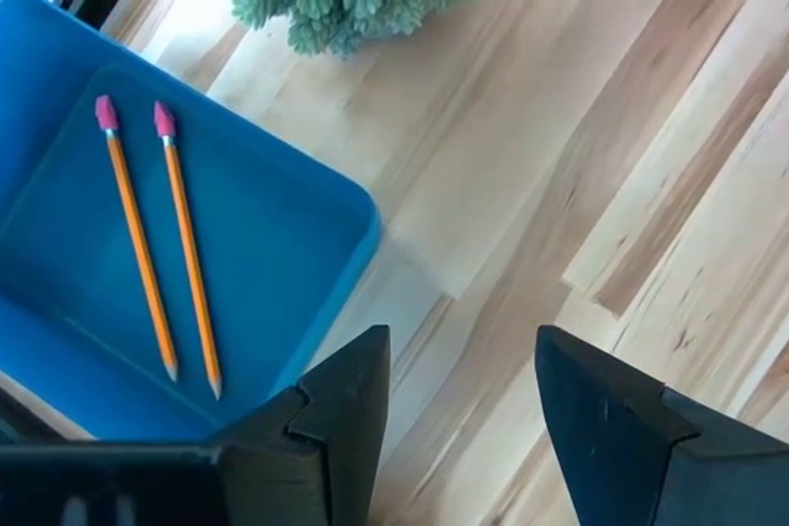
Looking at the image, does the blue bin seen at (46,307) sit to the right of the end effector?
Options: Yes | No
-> No
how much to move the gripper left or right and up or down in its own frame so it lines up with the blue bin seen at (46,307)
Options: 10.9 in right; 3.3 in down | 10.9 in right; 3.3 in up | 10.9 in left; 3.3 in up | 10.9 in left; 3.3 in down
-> 10.9 in left; 3.3 in down
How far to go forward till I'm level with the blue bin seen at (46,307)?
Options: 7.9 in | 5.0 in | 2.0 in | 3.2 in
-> 7.9 in
